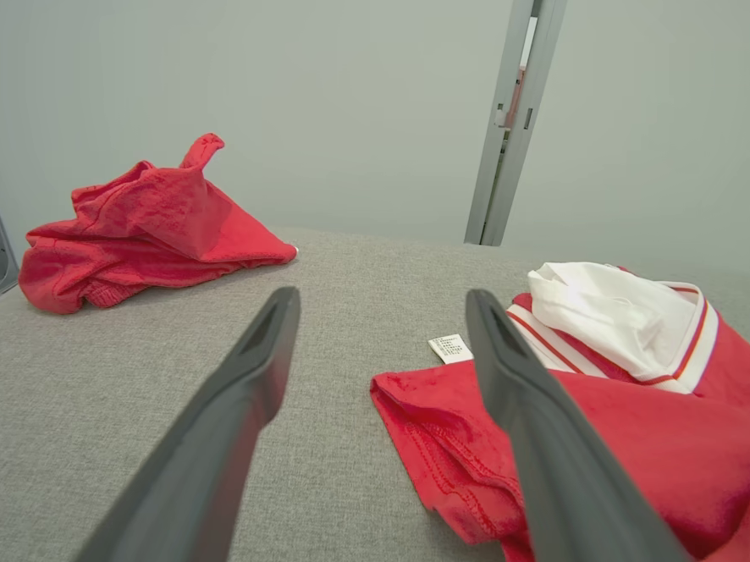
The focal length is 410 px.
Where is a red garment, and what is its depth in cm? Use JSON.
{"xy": [141, 229], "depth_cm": 31.0}
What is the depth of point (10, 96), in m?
0.720
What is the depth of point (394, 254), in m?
0.446
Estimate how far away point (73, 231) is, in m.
0.307
